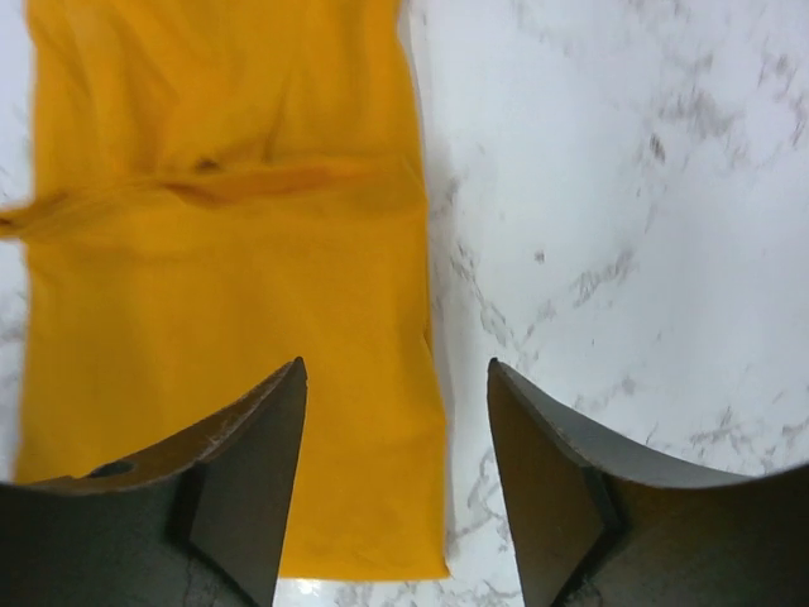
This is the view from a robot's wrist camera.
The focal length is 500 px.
> Is the robot's tool lined up with the cloth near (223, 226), allowing 4cm of error? Answer yes or no.
No.
> Advance the TCP 6.1cm along its approach direction: would it remain short of the cloth? Answer yes or no.
Yes.
